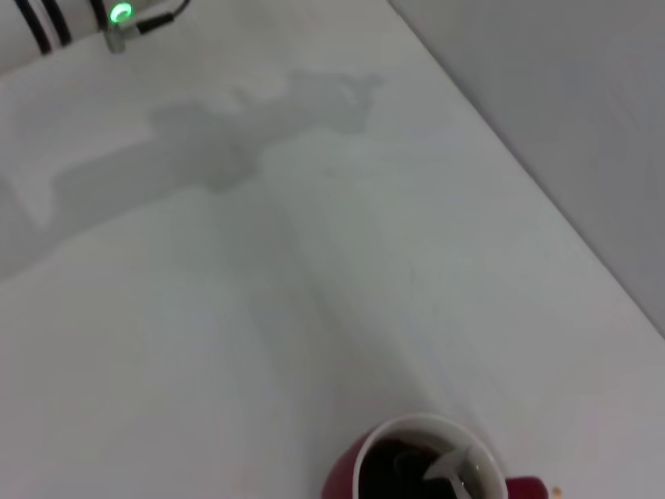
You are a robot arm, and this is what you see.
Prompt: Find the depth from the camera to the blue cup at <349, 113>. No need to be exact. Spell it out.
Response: not found

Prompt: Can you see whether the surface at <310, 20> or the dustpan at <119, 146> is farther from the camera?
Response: not in this picture

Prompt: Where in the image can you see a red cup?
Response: <416, 474>

